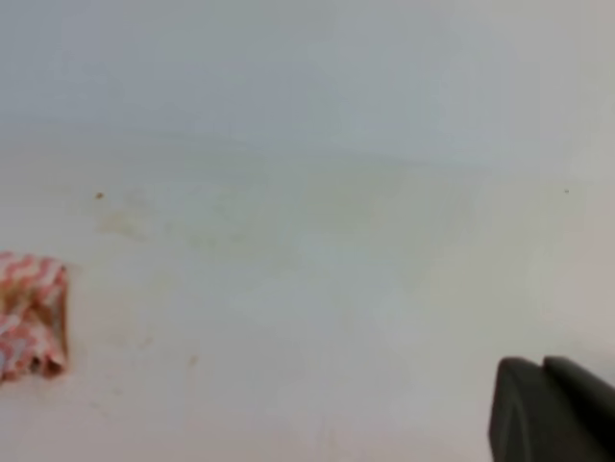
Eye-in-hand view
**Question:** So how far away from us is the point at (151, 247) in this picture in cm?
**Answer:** approx. 46.2 centimetres

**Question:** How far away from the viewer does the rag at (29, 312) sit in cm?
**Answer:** approx. 37.1 centimetres

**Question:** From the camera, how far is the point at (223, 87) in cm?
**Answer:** approx. 58.2 centimetres

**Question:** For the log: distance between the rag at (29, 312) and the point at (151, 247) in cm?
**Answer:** approx. 11.3 centimetres

